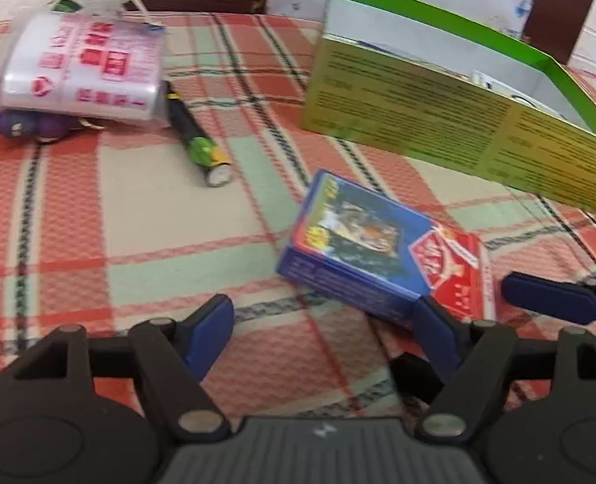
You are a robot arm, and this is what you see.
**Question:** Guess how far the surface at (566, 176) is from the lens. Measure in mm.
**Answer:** 274 mm

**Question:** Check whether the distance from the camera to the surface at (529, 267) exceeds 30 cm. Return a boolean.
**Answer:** false

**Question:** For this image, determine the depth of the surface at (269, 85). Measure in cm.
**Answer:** 30.1 cm

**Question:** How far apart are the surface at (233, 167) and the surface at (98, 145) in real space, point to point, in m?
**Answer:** 0.084 m

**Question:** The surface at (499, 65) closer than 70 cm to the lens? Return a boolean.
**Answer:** true

